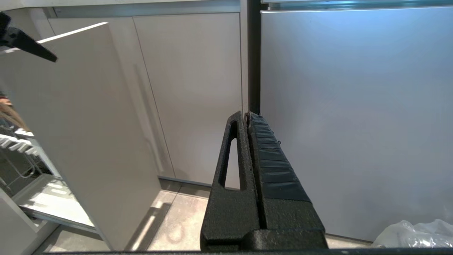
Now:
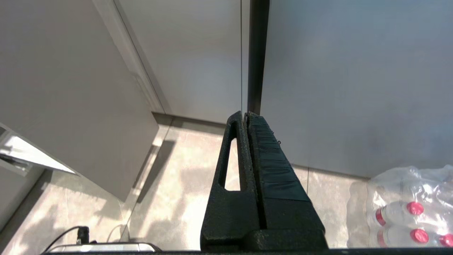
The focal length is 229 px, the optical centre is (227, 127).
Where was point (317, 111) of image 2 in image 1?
[307, 166]
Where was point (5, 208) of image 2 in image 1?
out of view
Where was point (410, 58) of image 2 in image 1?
[366, 118]
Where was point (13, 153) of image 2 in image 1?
[35, 208]
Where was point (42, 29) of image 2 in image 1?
[102, 98]
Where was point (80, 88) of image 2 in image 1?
[115, 143]
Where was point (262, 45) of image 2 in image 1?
[257, 112]
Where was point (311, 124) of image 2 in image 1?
[303, 180]
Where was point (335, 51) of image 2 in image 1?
[310, 114]
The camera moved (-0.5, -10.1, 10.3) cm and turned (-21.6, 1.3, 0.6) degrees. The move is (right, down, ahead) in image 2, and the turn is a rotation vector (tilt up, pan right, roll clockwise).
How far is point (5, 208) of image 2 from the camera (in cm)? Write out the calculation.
Same point in image 1: out of view, so can't triangulate
Depth by eye: about 73.5 cm
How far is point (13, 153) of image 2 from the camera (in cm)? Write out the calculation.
Same point in image 1: (35, 208)
Lens distortion: too large to triangulate
Depth by eye: about 72.6 cm
